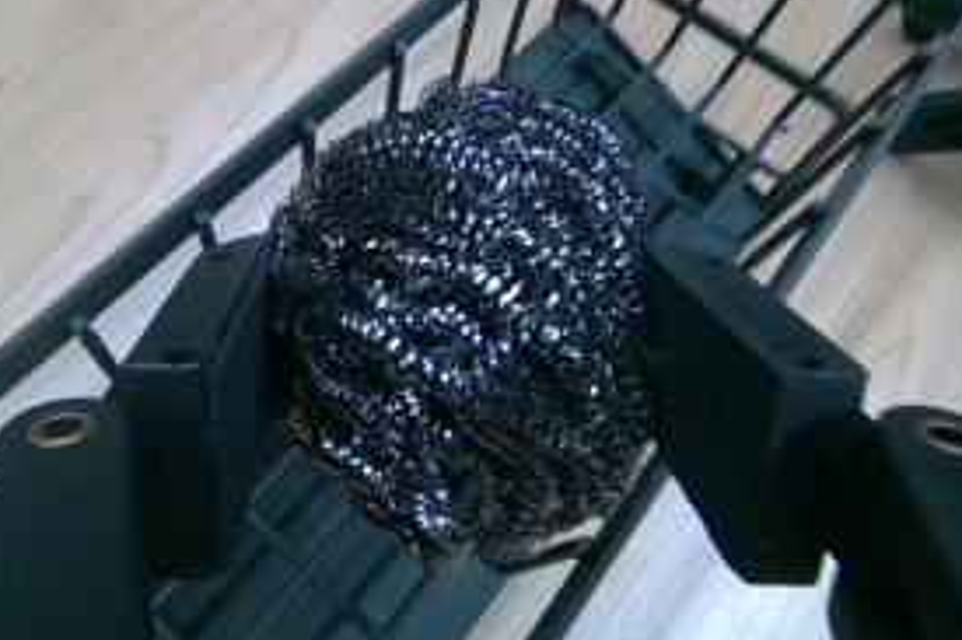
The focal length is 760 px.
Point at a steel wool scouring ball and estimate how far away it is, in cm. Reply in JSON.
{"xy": [460, 330], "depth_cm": 8.4}
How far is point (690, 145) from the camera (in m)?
0.238
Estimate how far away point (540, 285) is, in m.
0.086
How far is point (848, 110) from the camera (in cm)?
20.4
